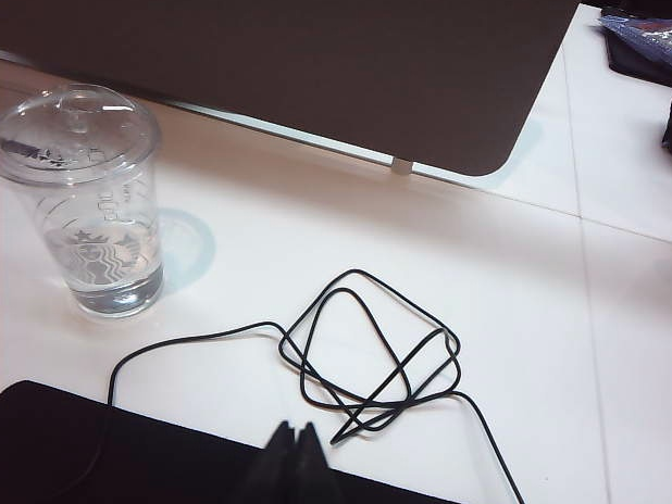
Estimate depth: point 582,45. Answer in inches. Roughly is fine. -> About 34 inches.
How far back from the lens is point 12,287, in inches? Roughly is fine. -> About 15 inches.
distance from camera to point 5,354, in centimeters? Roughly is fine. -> About 35 centimeters.
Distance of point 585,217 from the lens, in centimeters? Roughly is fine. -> About 53 centimeters.
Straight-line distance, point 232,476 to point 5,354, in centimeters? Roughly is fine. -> About 18 centimeters.
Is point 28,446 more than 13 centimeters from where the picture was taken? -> Yes.
